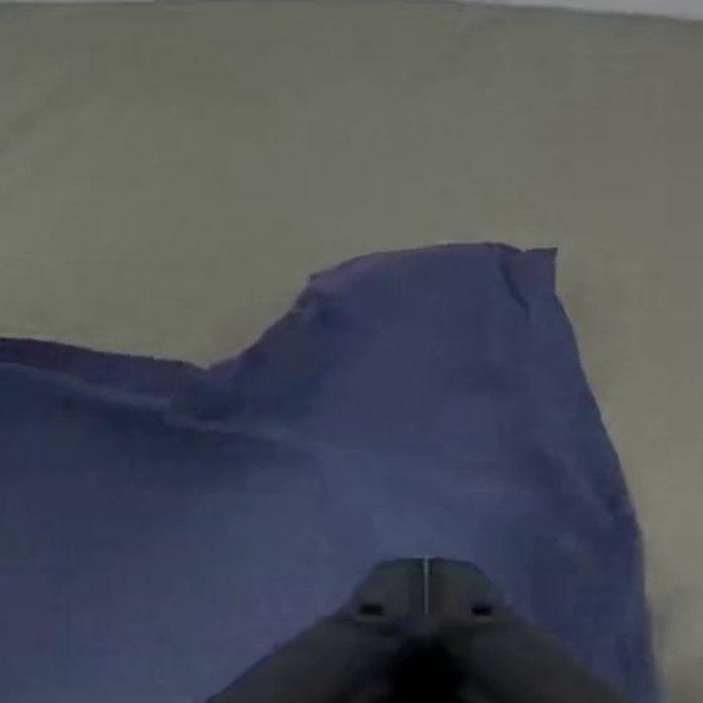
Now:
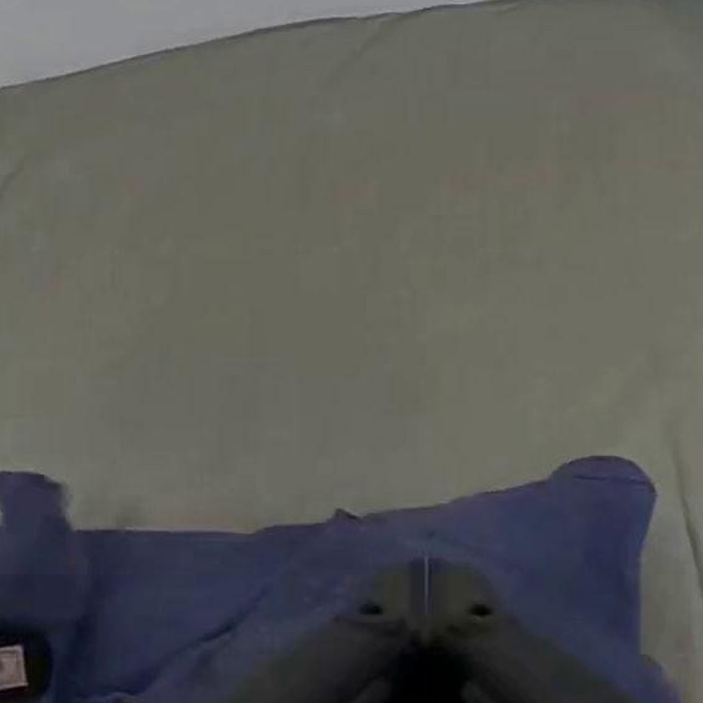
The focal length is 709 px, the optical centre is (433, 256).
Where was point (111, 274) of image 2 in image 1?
[90, 292]
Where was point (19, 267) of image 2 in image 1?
out of view
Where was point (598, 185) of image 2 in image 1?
out of view
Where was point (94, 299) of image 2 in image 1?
[61, 323]
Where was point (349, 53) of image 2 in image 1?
[439, 46]
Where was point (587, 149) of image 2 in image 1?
out of view
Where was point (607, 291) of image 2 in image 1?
out of view
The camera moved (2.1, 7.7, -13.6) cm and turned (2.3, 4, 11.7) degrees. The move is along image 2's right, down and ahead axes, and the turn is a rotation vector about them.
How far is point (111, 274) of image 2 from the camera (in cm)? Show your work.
Match in image 1: (90, 292)
Lens distortion: too large to triangulate
Depth by eye ≈ 56.6 cm
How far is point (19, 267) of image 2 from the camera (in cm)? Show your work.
Match in image 1: out of view, so can't triangulate
Depth by eye ≈ 59.2 cm
